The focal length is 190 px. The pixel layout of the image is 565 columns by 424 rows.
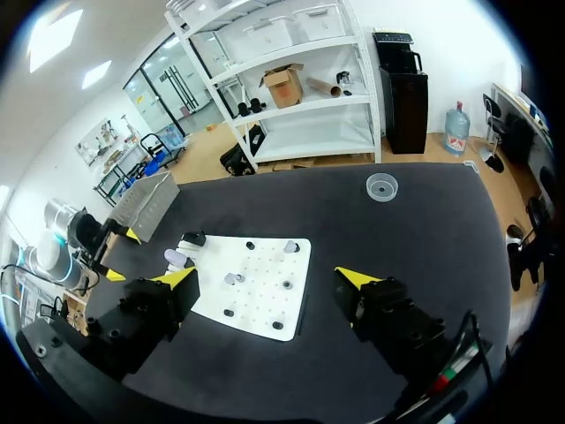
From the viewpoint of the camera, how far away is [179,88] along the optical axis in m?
3.034

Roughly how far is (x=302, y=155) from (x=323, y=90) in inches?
22.94

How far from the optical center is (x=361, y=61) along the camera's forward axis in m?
1.024

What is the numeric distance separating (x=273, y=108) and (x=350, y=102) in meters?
0.578

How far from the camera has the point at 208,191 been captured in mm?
508

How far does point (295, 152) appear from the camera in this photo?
155.6 cm

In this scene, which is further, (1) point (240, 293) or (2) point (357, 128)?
(2) point (357, 128)

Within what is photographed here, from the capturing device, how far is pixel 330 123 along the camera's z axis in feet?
5.459

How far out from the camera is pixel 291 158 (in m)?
1.617

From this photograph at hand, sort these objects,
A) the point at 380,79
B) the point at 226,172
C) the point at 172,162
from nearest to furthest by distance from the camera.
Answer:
the point at 380,79 → the point at 226,172 → the point at 172,162

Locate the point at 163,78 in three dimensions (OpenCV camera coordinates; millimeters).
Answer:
(-2321, -2754, 2805)

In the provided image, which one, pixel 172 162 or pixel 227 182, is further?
pixel 172 162

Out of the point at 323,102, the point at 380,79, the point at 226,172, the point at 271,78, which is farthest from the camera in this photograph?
the point at 226,172

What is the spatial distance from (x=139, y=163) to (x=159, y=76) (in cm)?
202.0

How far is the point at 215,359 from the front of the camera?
8.11 inches

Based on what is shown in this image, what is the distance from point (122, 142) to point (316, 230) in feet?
16.039

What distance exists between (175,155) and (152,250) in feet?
10.252

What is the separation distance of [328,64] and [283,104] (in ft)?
2.097

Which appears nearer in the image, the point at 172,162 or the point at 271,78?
the point at 271,78

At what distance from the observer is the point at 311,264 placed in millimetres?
266

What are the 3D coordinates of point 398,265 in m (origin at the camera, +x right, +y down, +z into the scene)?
(0.178, 0.083, 0.209)

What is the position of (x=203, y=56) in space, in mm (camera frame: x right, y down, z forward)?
(-1189, -2602, 2317)

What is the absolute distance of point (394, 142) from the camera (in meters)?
1.276
